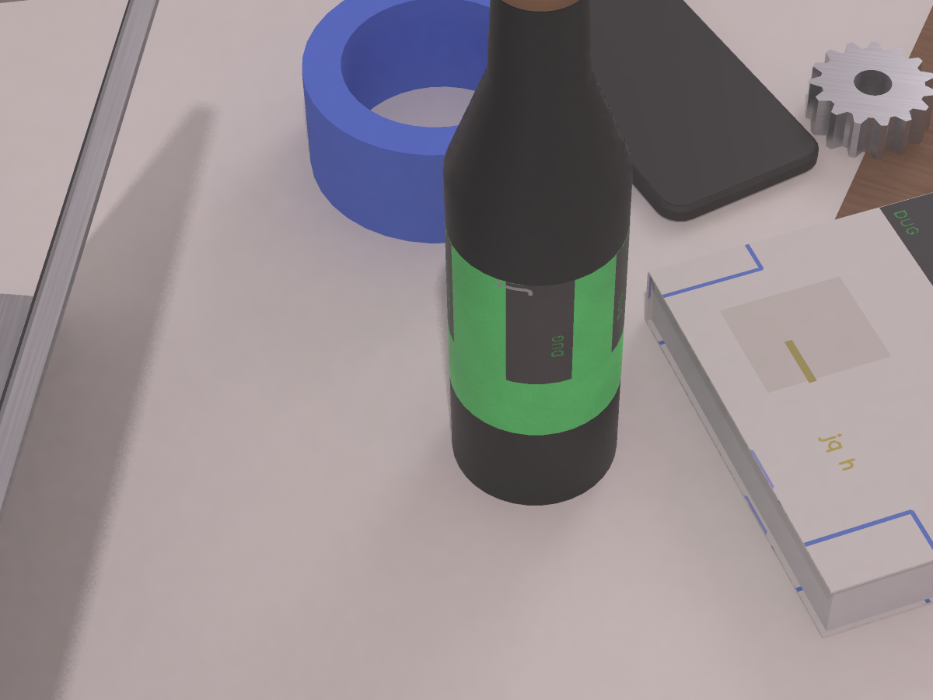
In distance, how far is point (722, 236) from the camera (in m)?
0.861

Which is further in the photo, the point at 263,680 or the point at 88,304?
the point at 88,304

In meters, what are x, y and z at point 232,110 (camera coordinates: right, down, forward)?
(-0.098, -0.100, 0.913)

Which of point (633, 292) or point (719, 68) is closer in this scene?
point (633, 292)

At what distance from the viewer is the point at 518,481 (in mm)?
766

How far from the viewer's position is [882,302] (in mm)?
799

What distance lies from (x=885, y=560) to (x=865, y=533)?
0.012 m

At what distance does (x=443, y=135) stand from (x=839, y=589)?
236mm

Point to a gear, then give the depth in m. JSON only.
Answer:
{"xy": [870, 99], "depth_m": 0.883}

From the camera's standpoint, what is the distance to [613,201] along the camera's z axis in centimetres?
67.7

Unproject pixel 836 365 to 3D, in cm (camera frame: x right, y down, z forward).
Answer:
(13.2, 0.6, 78.0)

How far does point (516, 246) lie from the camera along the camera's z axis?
0.677 m

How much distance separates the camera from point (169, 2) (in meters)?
0.959

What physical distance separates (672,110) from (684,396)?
0.146 m

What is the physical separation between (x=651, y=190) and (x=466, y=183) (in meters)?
0.206

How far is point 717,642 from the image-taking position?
2.417 ft

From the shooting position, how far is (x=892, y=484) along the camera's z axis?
2.443 ft

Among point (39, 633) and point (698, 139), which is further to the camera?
point (698, 139)
